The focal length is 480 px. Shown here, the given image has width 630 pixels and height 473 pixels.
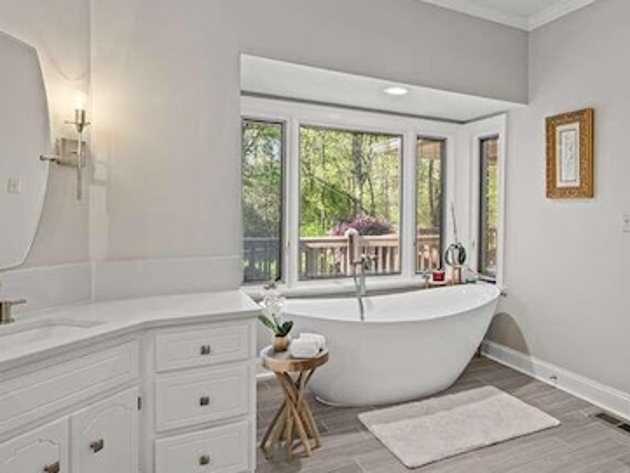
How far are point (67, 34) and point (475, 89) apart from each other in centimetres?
255

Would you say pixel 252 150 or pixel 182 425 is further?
pixel 252 150

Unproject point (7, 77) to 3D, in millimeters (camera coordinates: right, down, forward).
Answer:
(-1266, -685, 2319)

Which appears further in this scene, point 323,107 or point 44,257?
point 323,107

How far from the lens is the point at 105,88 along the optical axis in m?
2.68

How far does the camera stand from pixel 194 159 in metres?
2.84

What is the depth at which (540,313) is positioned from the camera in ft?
11.5

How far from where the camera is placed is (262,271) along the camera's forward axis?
4.08 m

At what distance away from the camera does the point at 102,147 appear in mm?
2696

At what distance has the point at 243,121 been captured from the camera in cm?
393

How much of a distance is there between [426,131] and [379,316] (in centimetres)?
181

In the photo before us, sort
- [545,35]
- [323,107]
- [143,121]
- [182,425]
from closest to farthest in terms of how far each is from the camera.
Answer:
[182,425], [143,121], [545,35], [323,107]

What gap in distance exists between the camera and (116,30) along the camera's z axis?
105 inches

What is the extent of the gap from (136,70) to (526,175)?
9.25 ft

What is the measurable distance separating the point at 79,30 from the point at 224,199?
107 cm

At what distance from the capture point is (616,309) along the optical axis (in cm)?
281

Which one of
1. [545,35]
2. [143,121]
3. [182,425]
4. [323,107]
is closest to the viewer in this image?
[182,425]

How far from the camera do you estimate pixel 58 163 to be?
256 cm

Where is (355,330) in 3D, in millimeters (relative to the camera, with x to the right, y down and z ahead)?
(274, 586, 3013)

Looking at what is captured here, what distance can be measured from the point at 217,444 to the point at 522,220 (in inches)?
108

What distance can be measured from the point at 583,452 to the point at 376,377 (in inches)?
51.3

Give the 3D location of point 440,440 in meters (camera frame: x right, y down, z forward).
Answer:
(0.73, 1.16, 2.66)
